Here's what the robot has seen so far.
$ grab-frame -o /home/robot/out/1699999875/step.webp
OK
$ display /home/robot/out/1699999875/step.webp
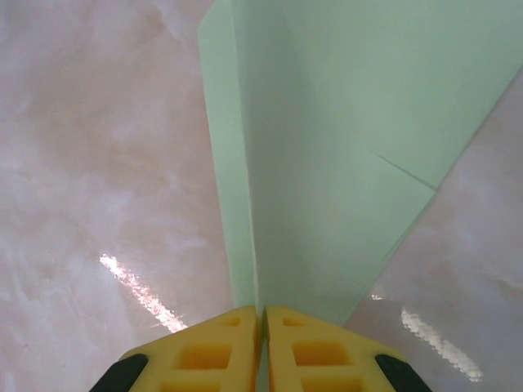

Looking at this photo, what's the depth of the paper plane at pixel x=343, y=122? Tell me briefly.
Somewhere near 0.100 m.
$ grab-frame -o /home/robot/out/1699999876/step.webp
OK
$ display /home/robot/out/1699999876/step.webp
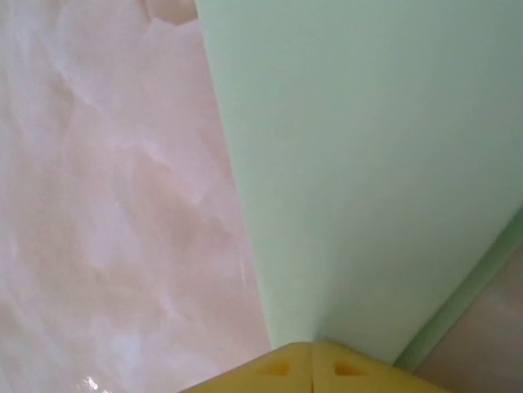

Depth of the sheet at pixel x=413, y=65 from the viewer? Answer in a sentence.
The camera is 0.070 m from the sheet at pixel x=413, y=65.
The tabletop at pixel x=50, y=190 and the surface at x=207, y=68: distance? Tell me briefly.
Straight line: 0.068 m.
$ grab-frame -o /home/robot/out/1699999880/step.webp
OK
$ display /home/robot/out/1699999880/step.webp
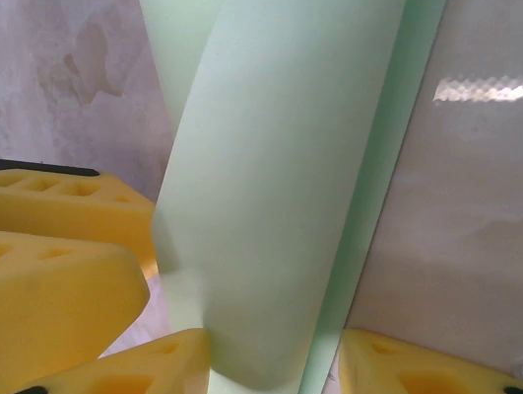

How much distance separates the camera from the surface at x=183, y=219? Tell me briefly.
0.093 m or so.
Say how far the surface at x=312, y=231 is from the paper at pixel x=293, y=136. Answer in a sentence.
That's roughly 0.020 m.
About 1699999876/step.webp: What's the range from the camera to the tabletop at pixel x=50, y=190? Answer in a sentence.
Its depth is about 0.140 m.
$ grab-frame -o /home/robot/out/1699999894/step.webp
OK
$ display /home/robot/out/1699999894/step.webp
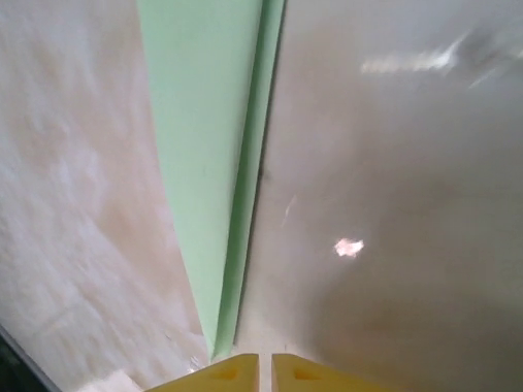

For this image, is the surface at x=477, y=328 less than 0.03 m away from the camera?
No
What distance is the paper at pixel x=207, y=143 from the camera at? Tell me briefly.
Around 0.102 m.
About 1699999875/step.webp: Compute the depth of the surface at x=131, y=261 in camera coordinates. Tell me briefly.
0.108 m, roughly.
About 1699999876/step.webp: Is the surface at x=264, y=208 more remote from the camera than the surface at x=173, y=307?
No
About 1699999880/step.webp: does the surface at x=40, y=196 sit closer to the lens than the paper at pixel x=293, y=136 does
No
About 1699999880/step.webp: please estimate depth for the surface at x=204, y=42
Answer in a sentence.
The camera is 0.091 m from the surface at x=204, y=42.
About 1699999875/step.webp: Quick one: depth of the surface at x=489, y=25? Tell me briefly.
Depth: 0.096 m.
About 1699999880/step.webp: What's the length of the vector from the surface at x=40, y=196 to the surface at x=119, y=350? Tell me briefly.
About 0.125 m.
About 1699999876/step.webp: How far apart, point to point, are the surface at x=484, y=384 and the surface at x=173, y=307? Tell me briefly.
Somewhere around 0.071 m.
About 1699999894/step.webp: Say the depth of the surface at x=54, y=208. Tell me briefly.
0.187 m or so.
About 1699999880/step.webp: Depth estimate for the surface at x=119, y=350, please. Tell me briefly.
About 0.200 m.
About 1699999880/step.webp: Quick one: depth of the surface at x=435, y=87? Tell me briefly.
About 0.064 m.
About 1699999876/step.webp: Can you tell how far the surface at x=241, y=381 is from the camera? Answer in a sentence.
The camera is 0.076 m from the surface at x=241, y=381.
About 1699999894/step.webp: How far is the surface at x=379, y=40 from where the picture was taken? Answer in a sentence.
Its depth is about 0.066 m.
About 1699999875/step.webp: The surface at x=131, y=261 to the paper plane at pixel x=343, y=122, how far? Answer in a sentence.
The distance is about 0.083 m.
